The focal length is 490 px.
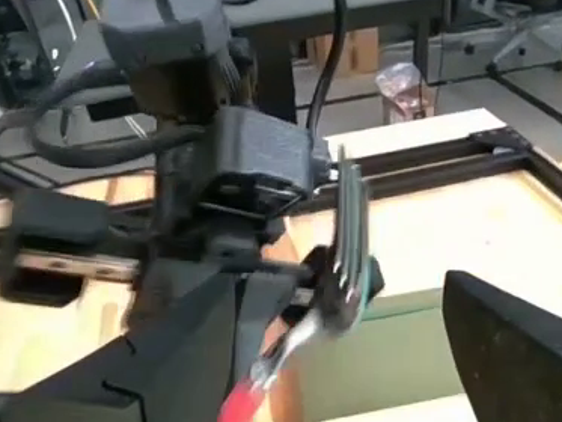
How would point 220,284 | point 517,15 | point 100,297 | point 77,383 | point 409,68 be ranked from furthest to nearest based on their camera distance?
point 517,15
point 409,68
point 100,297
point 220,284
point 77,383

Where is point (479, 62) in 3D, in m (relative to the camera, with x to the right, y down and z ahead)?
(1.300, -0.968, 3.097)

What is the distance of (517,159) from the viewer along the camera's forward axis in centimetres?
59.1

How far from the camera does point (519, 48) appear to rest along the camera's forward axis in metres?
3.073

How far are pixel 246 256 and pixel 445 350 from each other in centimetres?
24.1

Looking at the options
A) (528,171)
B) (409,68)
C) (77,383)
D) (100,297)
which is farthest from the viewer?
(409,68)

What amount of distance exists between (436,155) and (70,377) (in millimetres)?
612

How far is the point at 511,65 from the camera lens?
9.873 ft

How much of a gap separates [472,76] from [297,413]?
3.033 metres

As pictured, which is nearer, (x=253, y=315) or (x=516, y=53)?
(x=253, y=315)

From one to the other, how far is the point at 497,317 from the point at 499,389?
1.2 centimetres

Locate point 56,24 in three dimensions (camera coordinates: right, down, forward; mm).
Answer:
(-1337, -1112, 2928)

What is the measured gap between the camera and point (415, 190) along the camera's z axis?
58.3cm

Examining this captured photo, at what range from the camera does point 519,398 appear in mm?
75

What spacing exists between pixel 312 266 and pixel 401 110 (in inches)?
86.63

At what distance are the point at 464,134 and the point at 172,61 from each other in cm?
54.7

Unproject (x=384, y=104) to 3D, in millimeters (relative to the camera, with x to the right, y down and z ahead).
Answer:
(524, -532, 2410)

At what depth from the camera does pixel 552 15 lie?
2.930 m

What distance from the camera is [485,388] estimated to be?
85mm

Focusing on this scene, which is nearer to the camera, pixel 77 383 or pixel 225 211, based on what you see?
pixel 77 383

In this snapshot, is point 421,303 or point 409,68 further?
point 409,68

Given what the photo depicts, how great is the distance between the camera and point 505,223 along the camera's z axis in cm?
51.3

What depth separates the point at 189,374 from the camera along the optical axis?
73mm
